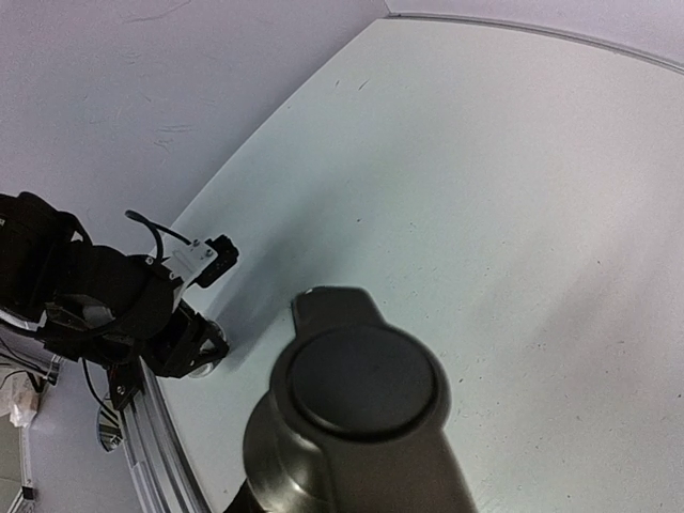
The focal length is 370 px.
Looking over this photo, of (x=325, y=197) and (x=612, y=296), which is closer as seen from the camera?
(x=612, y=296)

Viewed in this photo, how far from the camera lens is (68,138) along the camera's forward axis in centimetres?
46.4

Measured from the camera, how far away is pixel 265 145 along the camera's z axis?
57.8 cm

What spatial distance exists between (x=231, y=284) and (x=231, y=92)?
351 millimetres

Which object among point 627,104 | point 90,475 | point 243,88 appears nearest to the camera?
point 627,104

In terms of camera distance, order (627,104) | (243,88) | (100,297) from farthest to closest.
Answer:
1. (243,88)
2. (627,104)
3. (100,297)

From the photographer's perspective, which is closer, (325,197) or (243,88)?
(325,197)

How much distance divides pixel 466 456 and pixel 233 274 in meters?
0.345

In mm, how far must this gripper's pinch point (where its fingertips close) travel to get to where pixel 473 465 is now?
189

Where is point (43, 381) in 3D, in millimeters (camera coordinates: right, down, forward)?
(-649, 275, 611)

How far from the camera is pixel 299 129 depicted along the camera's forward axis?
1.792 feet

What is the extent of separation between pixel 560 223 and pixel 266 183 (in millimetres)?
390

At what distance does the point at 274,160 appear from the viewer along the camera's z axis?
1.771 feet

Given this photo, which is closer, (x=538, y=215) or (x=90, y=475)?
(x=538, y=215)

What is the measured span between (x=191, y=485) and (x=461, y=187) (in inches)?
16.62

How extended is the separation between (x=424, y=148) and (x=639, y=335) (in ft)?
0.957

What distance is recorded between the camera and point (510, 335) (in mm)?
256

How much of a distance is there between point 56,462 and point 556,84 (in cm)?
99.1

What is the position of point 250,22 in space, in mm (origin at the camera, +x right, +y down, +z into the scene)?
(-144, -403, 534)

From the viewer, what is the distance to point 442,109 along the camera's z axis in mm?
411

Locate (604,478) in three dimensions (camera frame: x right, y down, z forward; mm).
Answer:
(181, 148, 169)

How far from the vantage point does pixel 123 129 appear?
20.16 inches

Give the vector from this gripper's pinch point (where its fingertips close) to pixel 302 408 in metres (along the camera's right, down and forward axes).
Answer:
(-0.007, -0.028, -0.042)

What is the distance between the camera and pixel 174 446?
363 millimetres

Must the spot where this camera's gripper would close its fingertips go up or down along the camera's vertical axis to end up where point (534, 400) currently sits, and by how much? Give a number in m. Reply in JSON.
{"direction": "down", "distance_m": 0.051}

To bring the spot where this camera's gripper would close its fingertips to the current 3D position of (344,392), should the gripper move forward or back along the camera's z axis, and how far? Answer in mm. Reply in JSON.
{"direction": "back", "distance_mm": 40}

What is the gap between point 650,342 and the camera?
0.193 m
